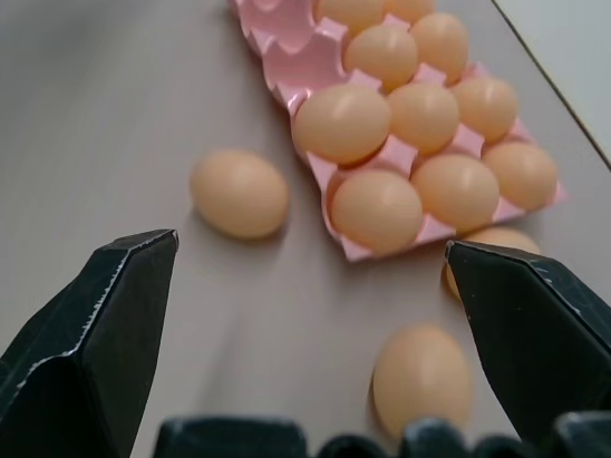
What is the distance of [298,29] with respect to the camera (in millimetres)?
276

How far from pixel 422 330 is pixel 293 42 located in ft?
0.625

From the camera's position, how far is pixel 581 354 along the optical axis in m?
0.064

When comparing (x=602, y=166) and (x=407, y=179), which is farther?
(x=602, y=166)

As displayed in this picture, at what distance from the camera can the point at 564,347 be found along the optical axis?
0.221 feet

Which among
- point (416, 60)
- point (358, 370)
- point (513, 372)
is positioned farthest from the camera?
point (416, 60)

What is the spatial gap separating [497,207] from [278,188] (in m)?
0.114

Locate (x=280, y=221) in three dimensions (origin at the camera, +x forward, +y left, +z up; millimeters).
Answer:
(208, 12, 4)

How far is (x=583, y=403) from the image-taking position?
64mm

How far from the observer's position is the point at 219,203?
19.7cm

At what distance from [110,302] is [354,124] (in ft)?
0.550

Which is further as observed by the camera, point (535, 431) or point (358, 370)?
point (358, 370)

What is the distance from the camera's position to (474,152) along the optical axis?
9.34 inches

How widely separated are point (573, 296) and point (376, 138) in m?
0.158

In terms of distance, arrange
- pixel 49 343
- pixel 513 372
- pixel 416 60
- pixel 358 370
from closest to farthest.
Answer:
pixel 49 343 < pixel 513 372 < pixel 358 370 < pixel 416 60

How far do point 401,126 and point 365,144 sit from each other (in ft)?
0.086

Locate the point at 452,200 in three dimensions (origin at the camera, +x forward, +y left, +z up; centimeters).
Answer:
(21.2, -6.9, 1.4)

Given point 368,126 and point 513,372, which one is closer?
point 513,372

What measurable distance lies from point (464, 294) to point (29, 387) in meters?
0.084

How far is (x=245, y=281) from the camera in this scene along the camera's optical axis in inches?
8.12

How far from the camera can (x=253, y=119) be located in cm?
26.0

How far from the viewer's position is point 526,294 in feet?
0.247

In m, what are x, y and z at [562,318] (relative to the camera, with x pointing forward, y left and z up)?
(0.067, -0.038, -0.013)
